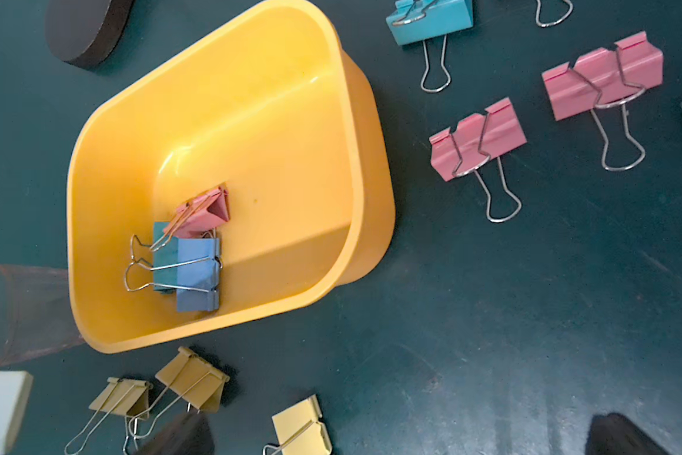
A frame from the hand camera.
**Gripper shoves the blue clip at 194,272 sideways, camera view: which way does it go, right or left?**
left

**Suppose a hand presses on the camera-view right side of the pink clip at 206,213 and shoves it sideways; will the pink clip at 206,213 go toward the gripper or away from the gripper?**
away from the gripper

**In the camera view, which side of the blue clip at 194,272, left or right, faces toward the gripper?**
right

